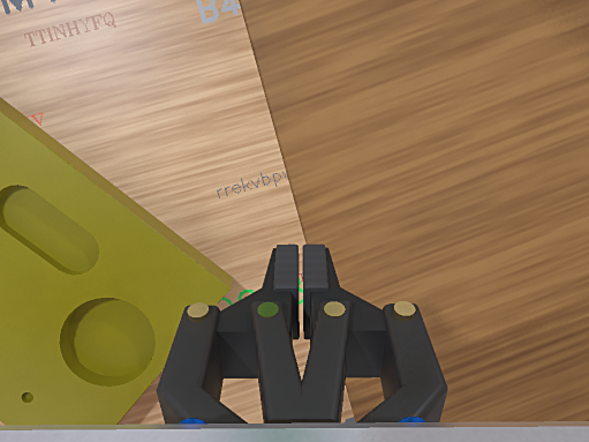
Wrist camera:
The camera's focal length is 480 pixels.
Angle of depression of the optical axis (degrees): 80
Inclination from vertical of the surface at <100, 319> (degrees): 90
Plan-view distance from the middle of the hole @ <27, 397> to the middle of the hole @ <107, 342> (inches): 2.1
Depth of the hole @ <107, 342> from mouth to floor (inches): 0.4
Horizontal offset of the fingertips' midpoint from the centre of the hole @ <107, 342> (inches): 4.5
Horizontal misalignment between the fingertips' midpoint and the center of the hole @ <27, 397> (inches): 6.6
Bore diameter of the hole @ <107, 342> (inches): 2.0
